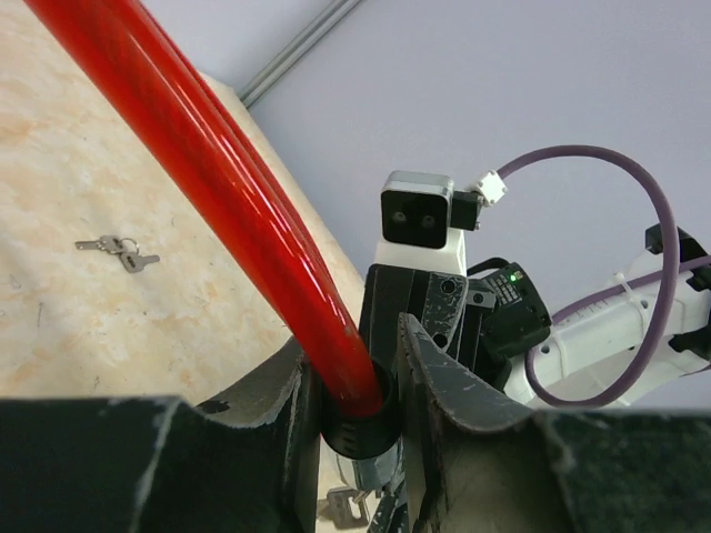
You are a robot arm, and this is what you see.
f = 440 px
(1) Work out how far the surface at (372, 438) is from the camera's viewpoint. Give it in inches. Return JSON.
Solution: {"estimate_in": 4}
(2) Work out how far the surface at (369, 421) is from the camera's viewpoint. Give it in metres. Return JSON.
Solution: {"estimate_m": 0.11}
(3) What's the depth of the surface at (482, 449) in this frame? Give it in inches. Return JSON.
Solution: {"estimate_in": 2}
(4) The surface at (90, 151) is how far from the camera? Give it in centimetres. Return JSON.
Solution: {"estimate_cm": 41}
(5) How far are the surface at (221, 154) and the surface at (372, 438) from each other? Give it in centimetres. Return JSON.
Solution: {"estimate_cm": 8}
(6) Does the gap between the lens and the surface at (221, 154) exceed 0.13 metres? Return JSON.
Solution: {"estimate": false}
